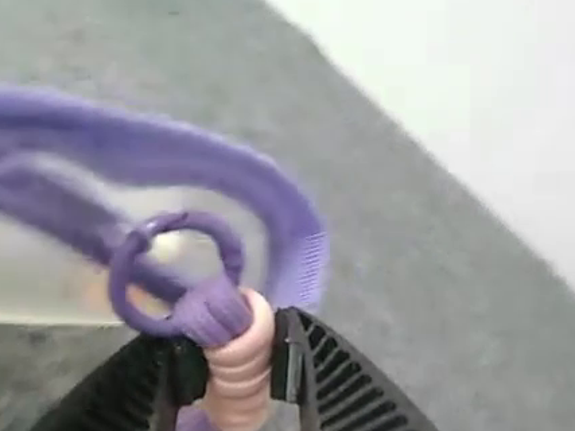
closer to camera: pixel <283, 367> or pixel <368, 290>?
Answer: pixel <283, 367>
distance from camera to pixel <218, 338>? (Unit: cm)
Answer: 11.2 centimetres
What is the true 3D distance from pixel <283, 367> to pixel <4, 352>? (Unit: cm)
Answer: 19.7 centimetres
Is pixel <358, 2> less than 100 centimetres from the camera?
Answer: yes
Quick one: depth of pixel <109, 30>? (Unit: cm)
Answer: 41.4 centimetres
